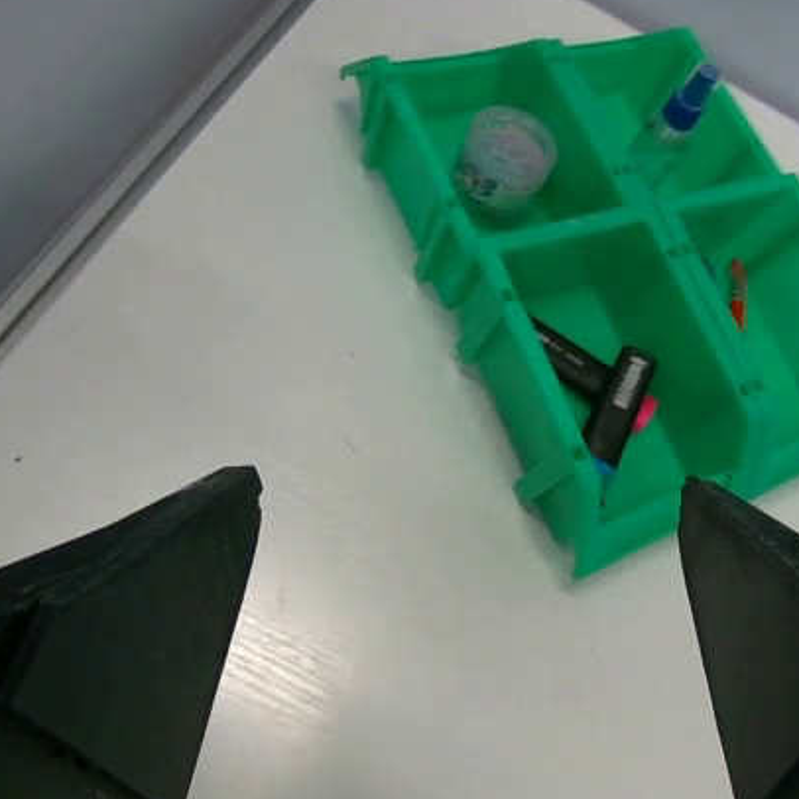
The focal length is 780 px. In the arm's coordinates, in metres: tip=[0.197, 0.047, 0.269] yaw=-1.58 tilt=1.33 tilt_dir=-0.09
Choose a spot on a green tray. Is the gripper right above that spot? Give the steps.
Green tray: pixel (616, 262)
Spot straight below the gripper: (322, 654)
Gap right in the picture ≈ 0.151 m
Gap up in the picture ≈ 0.232 m
Picture right, in the arm's axes = (cos(yaw), sin(yaw)) = (cos(-1.58), sin(-1.58)) = (-0.009, -1.000)
Picture up, in the arm's axes = (-sin(yaw), cos(yaw)) = (1.000, -0.009)
Move = gap right * picture right + gap up * picture up = 0.151 * (-0.009, -1.000) + 0.232 * (1.000, -0.009) = (0.231, -0.153) m
New position = tip + move = (0.197, 0.047) + (0.231, -0.153) = (0.428, -0.106) m
Distance to move = sqrt(0.231^2 + (-0.153)^2) = 0.277 m
Lined up (within 0.02 m)? 0.277 >= 0.02, so no
